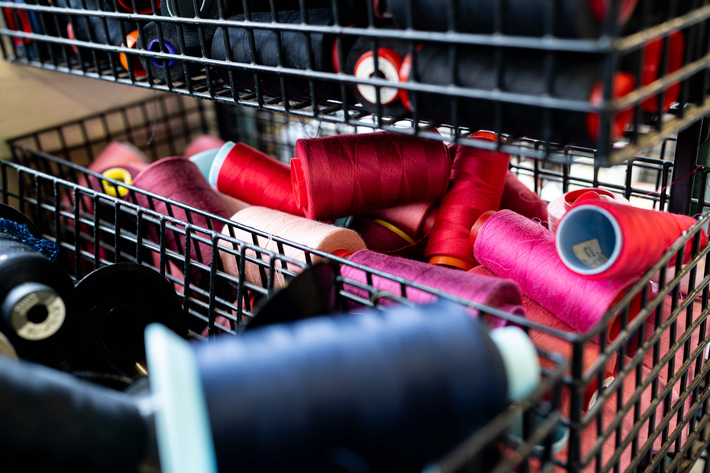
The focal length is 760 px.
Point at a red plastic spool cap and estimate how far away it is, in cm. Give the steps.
Location: (598, 98)
Endpoints: (595, 139), (625, 72)
Size in the image = √((625 - 595)² + (139 - 72)²) = 73 px
True size ≈ 3.4 cm
Distance from the camera = focal length · true size / size in the image = 760 · 3.4 / 73 = 35.4 cm
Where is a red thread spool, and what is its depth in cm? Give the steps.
Location: (366, 172)
Endpoints: (291, 181), (450, 165)
Size in the image = √((450 - 291)² + (181 - 165)²) = 160 px
True size ≈ 11.7 cm
Distance from the camera = focal length · true size / size in the image = 760 · 11.7 / 160 = 55.6 cm
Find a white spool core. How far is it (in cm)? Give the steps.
Location: (588, 239)
Endpoints: (585, 205), (592, 274)
Size in the image = √((592 - 585)² + (274 - 205)²) = 69 px
True size ≈ 4.3 cm
Distance from the camera = focal length · true size / size in the image = 760 · 4.3 / 69 = 47.4 cm
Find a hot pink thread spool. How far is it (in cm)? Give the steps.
Location: (434, 280)
Endpoints: (341, 266), (520, 300)
Size in the image = √((520 - 341)² + (300 - 266)²) = 182 px
True size ≈ 10.7 cm
Distance from the camera = focal length · true size / size in the image = 760 · 10.7 / 182 = 44.7 cm
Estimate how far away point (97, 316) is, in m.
0.482
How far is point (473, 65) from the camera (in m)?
0.378
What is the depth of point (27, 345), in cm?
42.7
